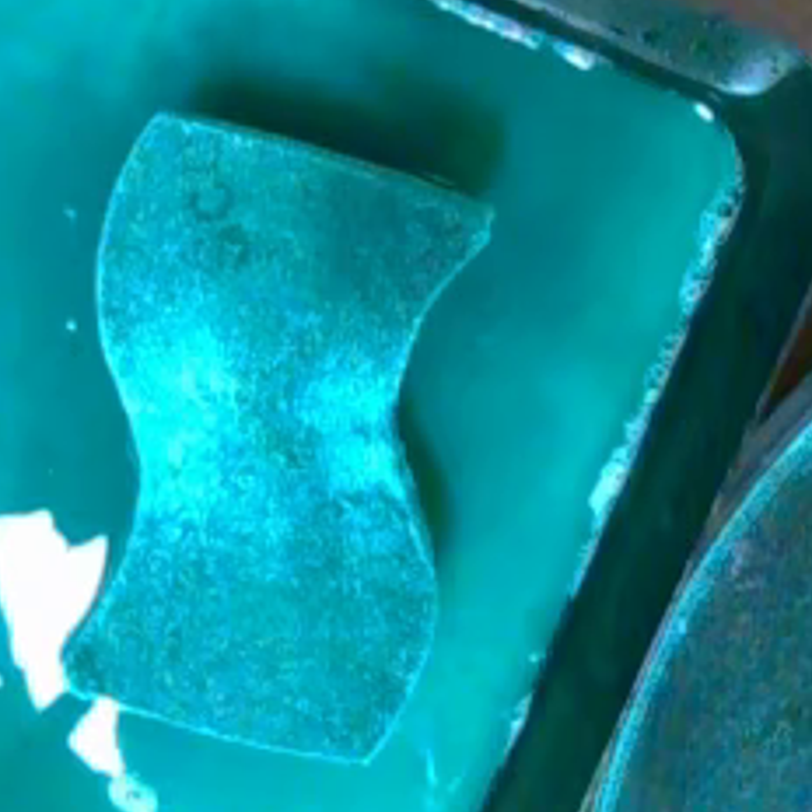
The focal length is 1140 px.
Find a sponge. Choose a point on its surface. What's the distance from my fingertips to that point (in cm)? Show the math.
Where the fingertips would meet: at (403, 776), depth ≈ 9.5 cm
Sponge: at (285, 250), depth ≈ 21.2 cm
Forward = object depth − fingertip depth = 21.2 − 9.5 = 11.7 cm
Right of the fingertips ≈ -2.3 cm
Down from the fingertips ≈ -5.7 cm
Total distance = √(forward² + right² + down²) = √(11.7² + (-2.3)² + (-5.7)²) = 13.2 cm
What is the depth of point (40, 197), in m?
0.232
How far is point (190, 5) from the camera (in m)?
0.229
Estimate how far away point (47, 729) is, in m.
0.248
